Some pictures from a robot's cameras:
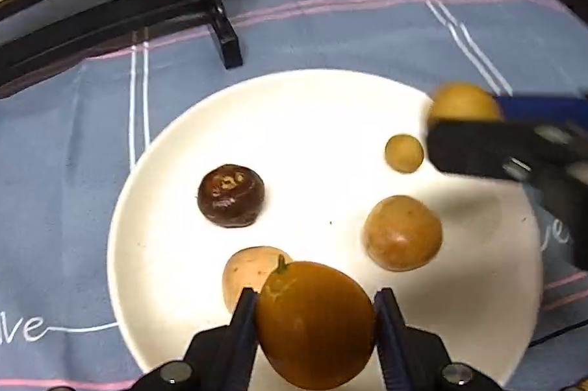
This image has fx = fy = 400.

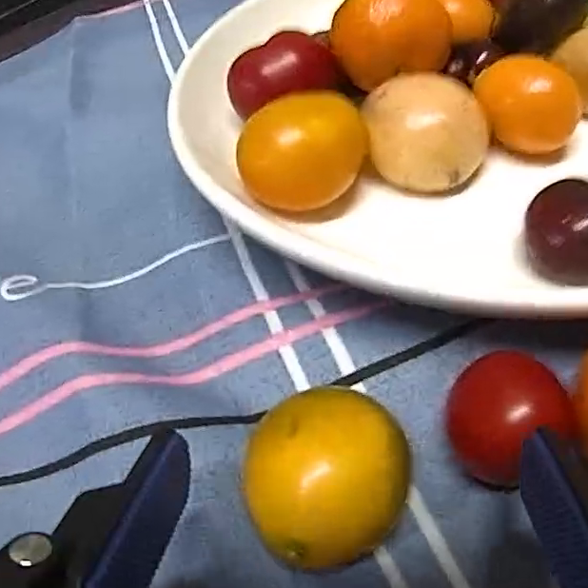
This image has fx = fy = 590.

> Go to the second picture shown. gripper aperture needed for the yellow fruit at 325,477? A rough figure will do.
0.04 m
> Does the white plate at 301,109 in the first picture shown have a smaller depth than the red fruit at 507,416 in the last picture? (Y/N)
N
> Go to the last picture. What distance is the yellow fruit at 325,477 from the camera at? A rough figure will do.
0.11 m
